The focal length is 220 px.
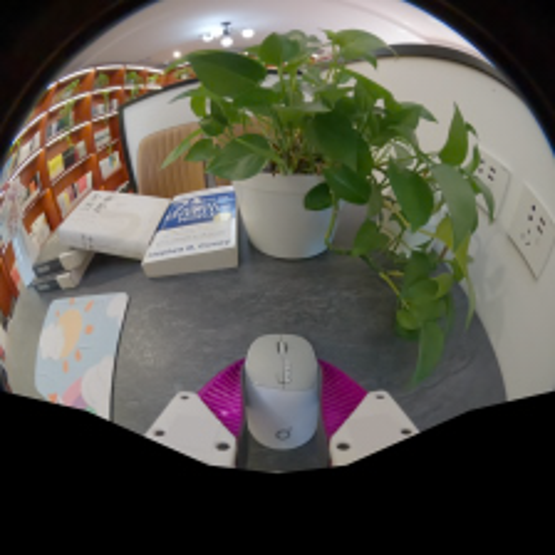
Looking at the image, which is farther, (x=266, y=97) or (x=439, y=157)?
(x=439, y=157)

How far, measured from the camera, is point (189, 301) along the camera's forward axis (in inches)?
9.74

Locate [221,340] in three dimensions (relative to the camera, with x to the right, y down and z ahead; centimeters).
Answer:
(-5.8, 6.6, 21.3)

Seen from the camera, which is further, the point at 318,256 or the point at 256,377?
the point at 318,256

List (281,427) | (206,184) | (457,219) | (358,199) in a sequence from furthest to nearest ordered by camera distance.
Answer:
(206,184) → (358,199) → (281,427) → (457,219)

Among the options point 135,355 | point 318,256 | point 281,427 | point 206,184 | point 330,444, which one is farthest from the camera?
point 206,184

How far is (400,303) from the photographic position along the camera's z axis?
23.6 cm

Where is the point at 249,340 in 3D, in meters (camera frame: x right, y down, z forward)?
(-0.029, 0.065, 0.213)

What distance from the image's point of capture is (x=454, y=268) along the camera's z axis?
0.157 m

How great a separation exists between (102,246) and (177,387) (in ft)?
0.824

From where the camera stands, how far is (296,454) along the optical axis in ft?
0.438

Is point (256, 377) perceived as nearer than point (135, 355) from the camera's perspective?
Yes

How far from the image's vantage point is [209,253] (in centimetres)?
26.5

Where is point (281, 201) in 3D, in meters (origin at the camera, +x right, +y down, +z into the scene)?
(0.003, -0.078, 0.216)

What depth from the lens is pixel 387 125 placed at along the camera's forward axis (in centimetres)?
12.4

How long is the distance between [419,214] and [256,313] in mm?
187

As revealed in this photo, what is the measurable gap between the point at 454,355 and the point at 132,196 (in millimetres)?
584

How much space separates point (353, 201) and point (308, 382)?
14.1 cm

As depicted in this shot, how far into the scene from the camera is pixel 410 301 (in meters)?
0.177

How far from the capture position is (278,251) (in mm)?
284

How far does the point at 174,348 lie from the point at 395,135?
0.939ft

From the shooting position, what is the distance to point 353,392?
0.329ft

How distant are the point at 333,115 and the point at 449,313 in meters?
0.209
